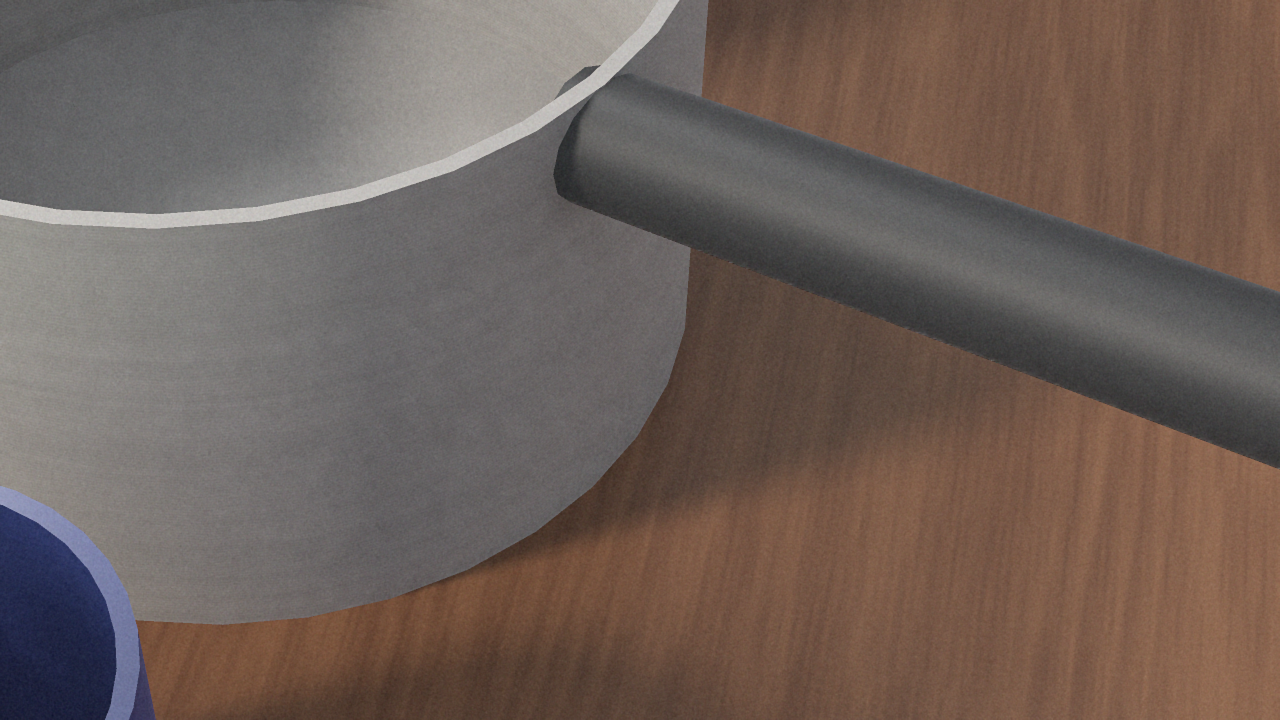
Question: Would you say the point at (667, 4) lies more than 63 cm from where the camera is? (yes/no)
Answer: no

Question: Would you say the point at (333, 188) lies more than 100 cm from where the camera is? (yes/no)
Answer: no

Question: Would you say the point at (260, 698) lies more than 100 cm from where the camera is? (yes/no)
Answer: no

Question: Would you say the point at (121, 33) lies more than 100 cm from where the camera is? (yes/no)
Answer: no

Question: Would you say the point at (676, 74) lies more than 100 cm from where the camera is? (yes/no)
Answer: no

